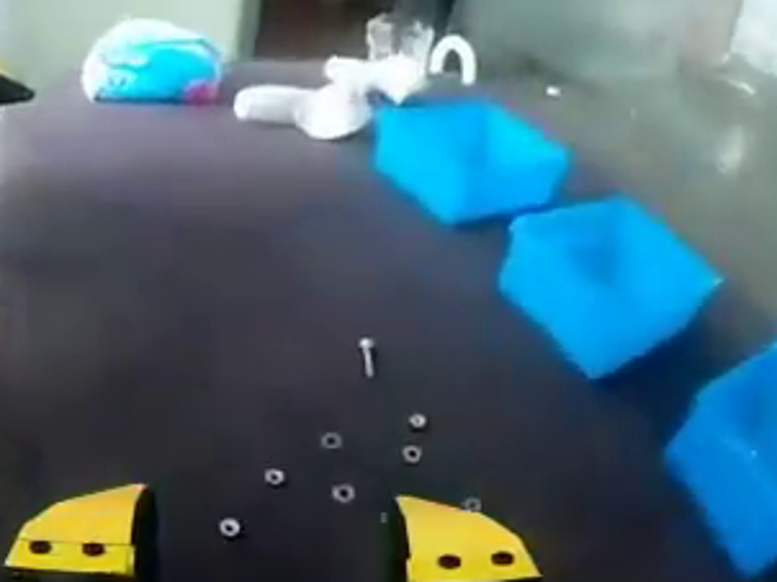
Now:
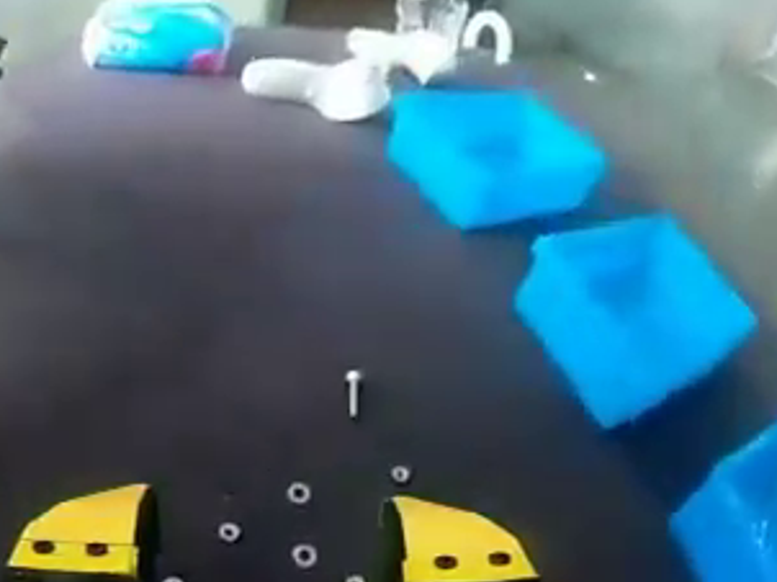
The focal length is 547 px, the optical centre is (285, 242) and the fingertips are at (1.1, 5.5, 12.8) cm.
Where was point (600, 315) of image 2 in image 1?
[578, 282]
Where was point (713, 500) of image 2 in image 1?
[703, 431]
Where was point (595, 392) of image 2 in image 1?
[579, 348]
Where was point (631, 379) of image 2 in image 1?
[612, 336]
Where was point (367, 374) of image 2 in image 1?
[378, 343]
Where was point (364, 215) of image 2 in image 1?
[356, 217]
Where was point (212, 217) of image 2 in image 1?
[219, 225]
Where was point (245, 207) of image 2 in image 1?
[249, 215]
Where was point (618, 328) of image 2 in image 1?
[595, 292]
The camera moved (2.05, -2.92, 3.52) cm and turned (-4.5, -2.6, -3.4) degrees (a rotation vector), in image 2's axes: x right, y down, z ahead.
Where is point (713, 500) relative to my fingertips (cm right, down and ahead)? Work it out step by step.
In image 1: (703, 431)
Lens distortion: too large to triangulate
Estimated depth ≈ 19.1 cm
Right of the camera ≈ 21.9 cm
Down from the camera ≈ 13.2 cm
From the fingertips = (right, down, depth) - fingertips = (21.9, 13.2, 19.1) - (1.1, 5.5, 12.8) = (20.8, 7.7, 6.3) cm
Would the fingertips close on that exact spot? no
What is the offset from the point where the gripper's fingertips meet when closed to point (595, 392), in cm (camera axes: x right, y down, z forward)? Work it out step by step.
In image 1: (579, 348)
Lens distortion: too large to triangulate
Estimated depth ≈ 27.0 cm
Right of the camera ≈ 17.9 cm
Down from the camera ≈ 8.7 cm
From the fingertips = (right, down, depth) - fingertips = (17.9, 8.7, 27.0) - (1.1, 5.5, 12.8) = (16.8, 3.2, 14.2) cm
Would the fingertips close on that exact spot? no
